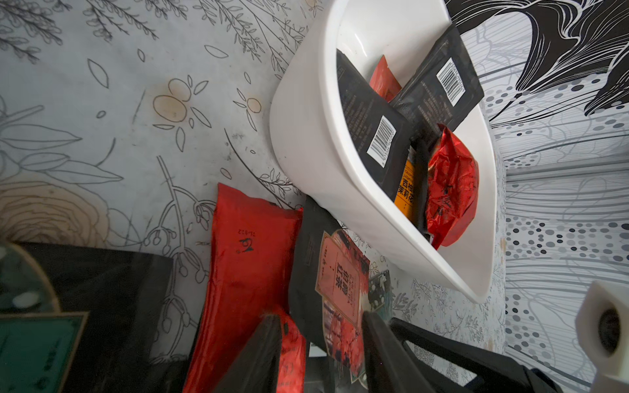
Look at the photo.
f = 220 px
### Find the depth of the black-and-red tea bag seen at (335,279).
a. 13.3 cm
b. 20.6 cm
a.

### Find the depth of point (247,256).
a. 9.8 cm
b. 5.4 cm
a.

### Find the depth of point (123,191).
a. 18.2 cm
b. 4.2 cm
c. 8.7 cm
c.

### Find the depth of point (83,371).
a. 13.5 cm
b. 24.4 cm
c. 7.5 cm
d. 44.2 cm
c.

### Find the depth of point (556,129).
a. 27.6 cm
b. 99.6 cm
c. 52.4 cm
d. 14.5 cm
c.

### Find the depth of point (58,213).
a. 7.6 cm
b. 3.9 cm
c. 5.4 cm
a.

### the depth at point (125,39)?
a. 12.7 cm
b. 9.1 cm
b.

